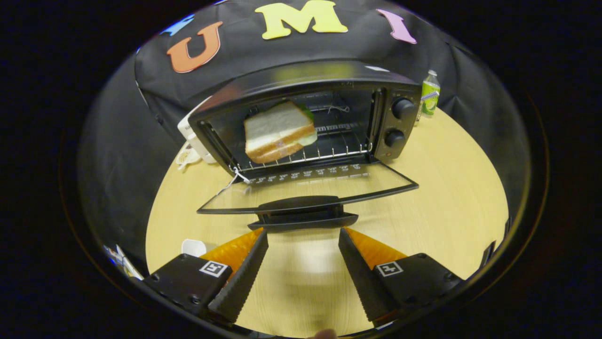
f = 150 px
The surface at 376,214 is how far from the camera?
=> It's 22.0 centimetres away.
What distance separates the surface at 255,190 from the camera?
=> It's roughly 28.6 centimetres from the lens.
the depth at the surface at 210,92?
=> I'd estimate 49.3 centimetres.
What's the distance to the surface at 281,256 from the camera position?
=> Roughly 18.9 centimetres.
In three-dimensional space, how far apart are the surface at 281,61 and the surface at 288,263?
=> 73.1 centimetres
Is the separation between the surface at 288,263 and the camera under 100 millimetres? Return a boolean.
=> false
